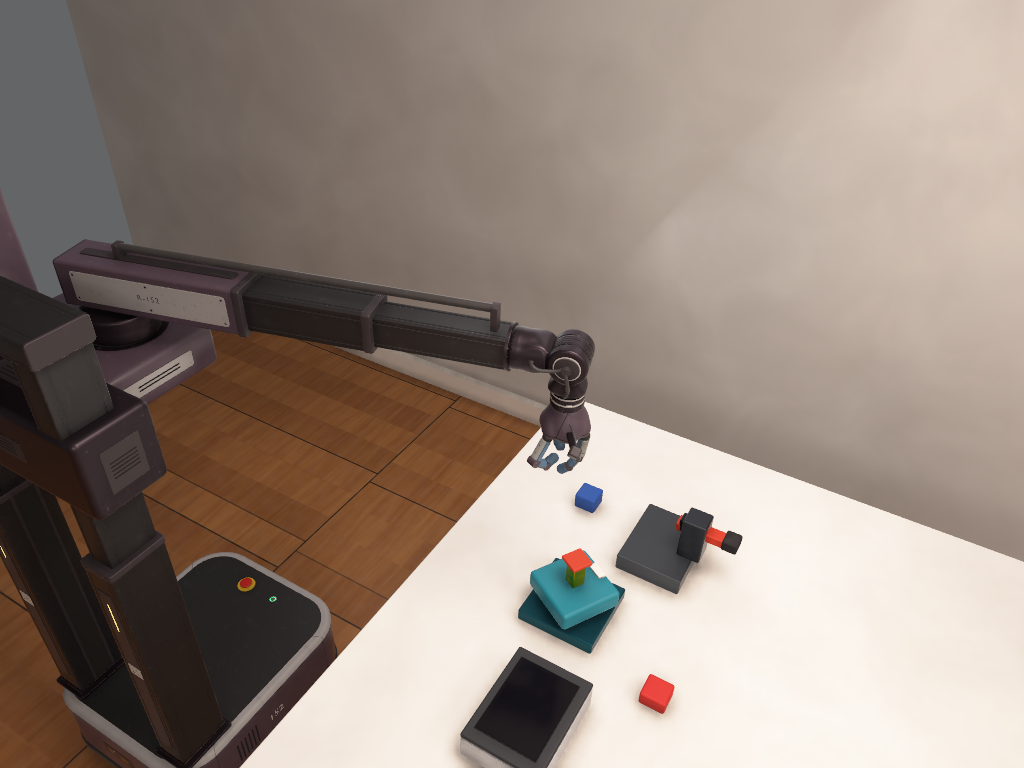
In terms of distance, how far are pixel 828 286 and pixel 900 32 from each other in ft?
2.291

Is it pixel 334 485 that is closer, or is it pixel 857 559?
pixel 857 559

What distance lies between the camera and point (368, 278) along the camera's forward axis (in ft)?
10.982

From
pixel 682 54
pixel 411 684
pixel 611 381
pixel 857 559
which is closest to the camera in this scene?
pixel 411 684

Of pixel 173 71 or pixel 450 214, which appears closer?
pixel 450 214

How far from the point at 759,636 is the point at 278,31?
259.0cm

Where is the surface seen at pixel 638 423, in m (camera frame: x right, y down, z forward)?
(0.327, 0.102, 2.096)

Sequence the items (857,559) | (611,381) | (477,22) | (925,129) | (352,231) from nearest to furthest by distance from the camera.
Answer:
(857,559), (925,129), (477,22), (611,381), (352,231)

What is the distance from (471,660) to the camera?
1515mm

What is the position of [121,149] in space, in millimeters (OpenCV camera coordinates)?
(-1811, -1087, 3755)

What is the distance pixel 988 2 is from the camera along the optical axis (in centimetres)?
183.9

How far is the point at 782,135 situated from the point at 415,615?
1596mm

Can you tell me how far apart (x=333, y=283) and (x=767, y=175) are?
145.0 centimetres

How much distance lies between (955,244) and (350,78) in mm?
2022

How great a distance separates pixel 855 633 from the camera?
1.589 m

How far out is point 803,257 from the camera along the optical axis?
92.97 inches

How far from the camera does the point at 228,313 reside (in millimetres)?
1403

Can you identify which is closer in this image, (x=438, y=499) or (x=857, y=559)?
(x=857, y=559)

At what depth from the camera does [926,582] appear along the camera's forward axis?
1698 millimetres

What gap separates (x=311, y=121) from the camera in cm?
306.8

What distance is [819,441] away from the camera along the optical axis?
2648mm

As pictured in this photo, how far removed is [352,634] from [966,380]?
1.928 metres

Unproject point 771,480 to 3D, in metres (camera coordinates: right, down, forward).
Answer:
(0.621, 0.231, 1.936)
